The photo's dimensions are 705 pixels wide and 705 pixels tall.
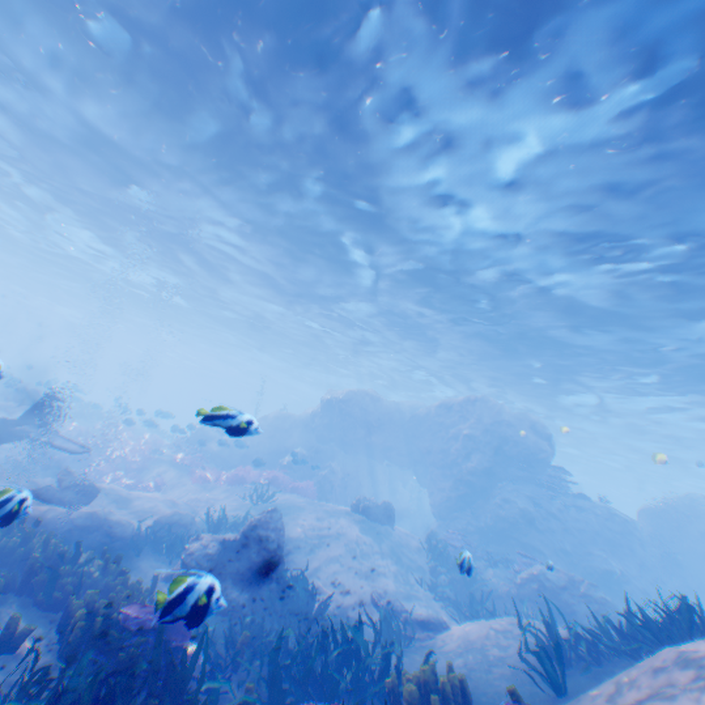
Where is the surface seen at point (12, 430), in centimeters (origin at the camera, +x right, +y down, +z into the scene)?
(-1065, 242, 1303)

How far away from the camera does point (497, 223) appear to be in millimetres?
13973

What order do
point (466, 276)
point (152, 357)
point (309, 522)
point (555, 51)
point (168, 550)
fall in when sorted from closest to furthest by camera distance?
point (555, 51) → point (168, 550) → point (309, 522) → point (466, 276) → point (152, 357)

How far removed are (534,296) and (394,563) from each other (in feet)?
39.4

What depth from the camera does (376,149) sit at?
1227 centimetres

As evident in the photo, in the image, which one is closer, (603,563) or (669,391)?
(603,563)

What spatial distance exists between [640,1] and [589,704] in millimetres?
10885

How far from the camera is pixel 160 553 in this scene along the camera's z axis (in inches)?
462

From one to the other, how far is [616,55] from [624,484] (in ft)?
213

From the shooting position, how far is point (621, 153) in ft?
33.5

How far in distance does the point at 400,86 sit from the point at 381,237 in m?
6.99

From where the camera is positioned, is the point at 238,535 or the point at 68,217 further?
the point at 68,217

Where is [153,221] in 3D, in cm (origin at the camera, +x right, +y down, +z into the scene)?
(-1037, -686, 2128)

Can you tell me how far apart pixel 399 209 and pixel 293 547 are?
12244mm

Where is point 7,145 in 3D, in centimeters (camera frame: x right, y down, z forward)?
(-1550, -930, 1799)

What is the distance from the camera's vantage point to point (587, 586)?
556 inches

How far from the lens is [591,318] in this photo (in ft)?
60.2

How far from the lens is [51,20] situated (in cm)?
1087

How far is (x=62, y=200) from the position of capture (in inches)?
864

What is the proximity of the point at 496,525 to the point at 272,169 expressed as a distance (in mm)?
18912

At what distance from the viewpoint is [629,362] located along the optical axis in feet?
70.9

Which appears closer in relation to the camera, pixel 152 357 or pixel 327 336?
pixel 327 336

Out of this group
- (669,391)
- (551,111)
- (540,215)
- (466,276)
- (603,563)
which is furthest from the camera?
(669,391)
